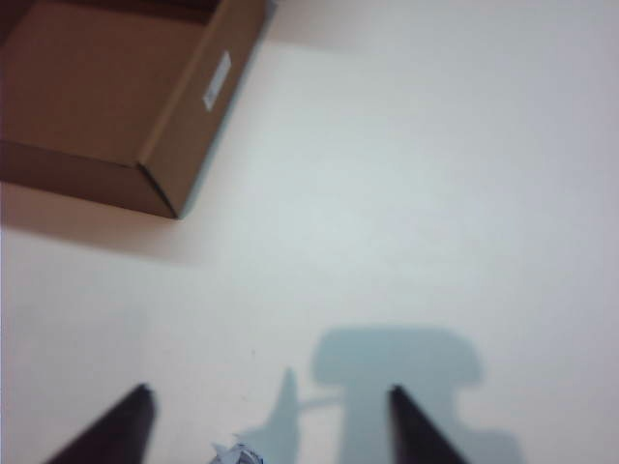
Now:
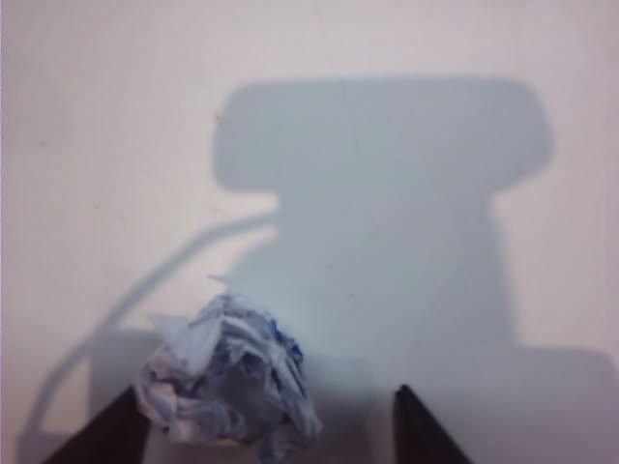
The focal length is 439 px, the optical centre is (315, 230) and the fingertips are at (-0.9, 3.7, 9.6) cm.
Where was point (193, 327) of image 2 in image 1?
[228, 452]
